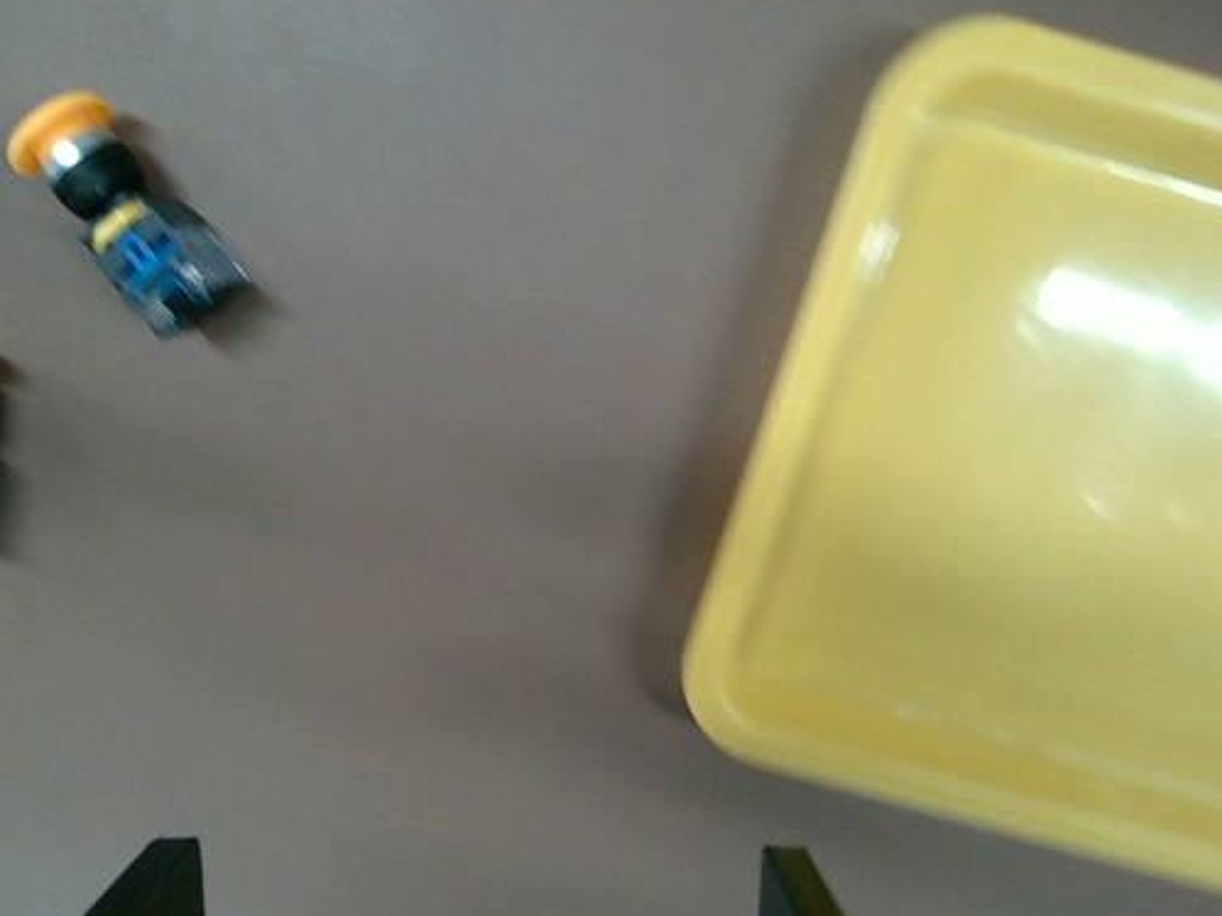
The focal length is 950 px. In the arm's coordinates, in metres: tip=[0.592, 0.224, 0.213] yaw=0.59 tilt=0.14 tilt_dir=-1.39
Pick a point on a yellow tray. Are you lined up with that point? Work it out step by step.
Yellow tray: pixel (1017, 596)
Where the gripper would land: (549, 541)
Error right in the picture ≈ 0.182 m
Error up in the picture ≈ -0.021 m
Picture right, in the arm's axes = (cos(yaw), sin(yaw)) = (cos(0.59), sin(0.59)) = (0.831, 0.556)
Picture up, in the arm's axes = (-sin(yaw), cos(yaw)) = (-0.556, 0.831)
Move = error right × picture right + error up × picture up = 0.182 × (0.831, 0.556) + (-0.021) × (-0.556, 0.831) = (0.163, 0.084) m
Target = tip + move = (0.592, 0.224) + (0.163, 0.084) = (0.755, 0.308) m
Length of the move = √(0.163² + 0.084²) = 0.183 m
Lined up (within 0.02 m)? 0.183 ≥ 0.02, so no
